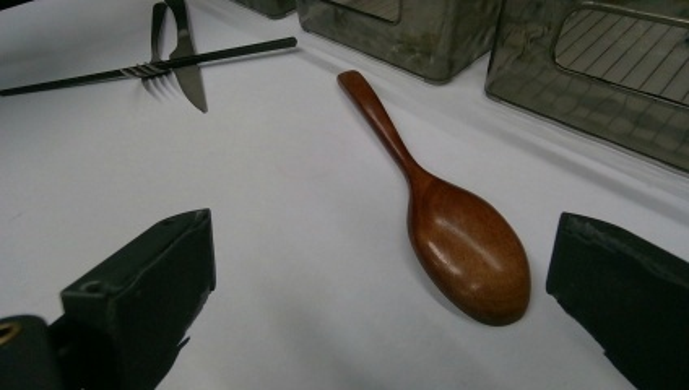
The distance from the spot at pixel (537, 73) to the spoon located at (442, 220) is 10 centimeters.
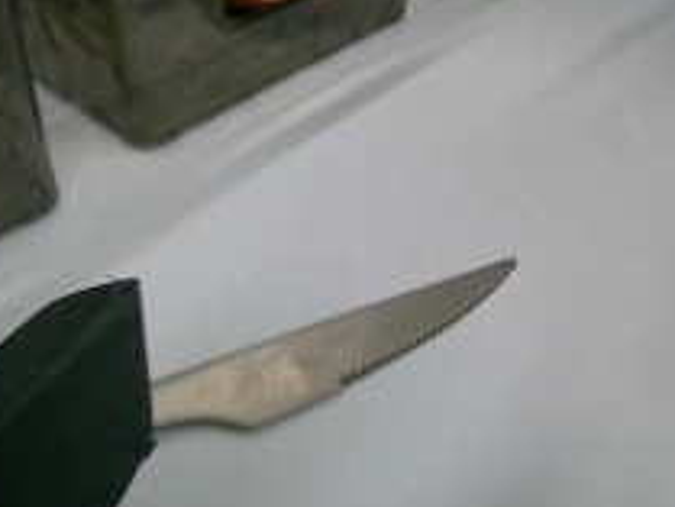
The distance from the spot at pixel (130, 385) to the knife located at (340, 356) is 10 centimeters.
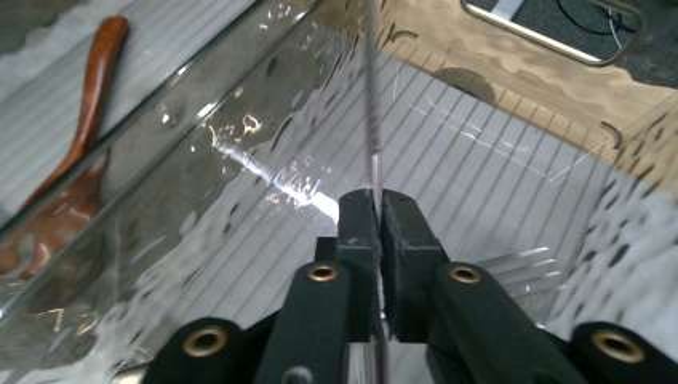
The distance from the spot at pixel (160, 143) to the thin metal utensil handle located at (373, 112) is 12 centimeters.
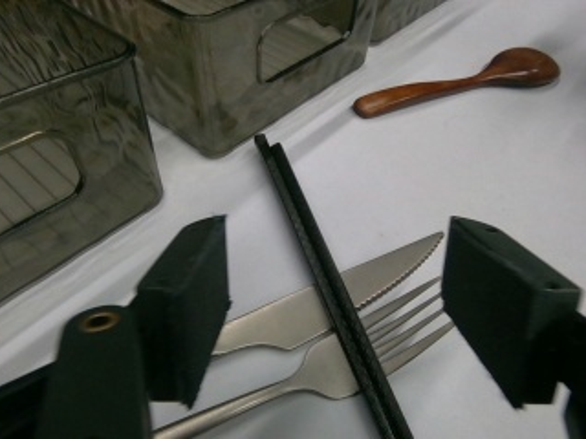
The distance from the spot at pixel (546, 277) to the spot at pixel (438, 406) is 10 centimeters.
